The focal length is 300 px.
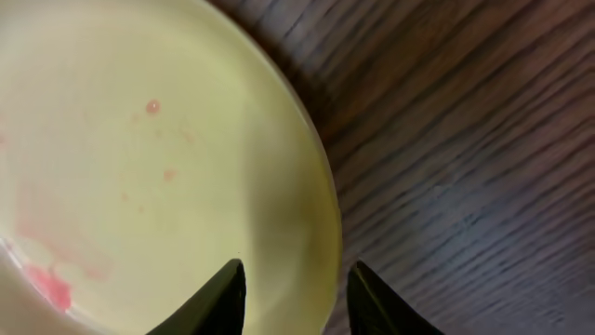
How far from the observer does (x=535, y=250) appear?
11.9cm

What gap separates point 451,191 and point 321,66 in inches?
2.68

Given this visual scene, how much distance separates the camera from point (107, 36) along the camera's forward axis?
10.9cm

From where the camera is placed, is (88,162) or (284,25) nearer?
(284,25)

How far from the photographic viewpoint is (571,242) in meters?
0.116

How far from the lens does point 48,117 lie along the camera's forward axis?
123 millimetres

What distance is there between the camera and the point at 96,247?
0.464 ft

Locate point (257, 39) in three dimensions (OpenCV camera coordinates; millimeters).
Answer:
(-13, -44, 105)

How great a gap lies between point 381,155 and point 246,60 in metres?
0.060

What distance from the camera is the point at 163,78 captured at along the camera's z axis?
110mm

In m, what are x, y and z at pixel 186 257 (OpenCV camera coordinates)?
(-0.049, 0.041, 0.135)

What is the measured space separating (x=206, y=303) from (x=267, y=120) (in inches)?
2.56

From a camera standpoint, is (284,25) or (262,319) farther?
(262,319)

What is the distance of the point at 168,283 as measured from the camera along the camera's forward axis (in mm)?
141

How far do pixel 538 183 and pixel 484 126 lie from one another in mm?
31

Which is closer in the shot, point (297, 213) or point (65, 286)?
point (297, 213)

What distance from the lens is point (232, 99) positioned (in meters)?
0.109

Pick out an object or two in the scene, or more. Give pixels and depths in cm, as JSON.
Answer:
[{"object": "yellow-green plate", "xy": [139, 140], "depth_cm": 12.0}]
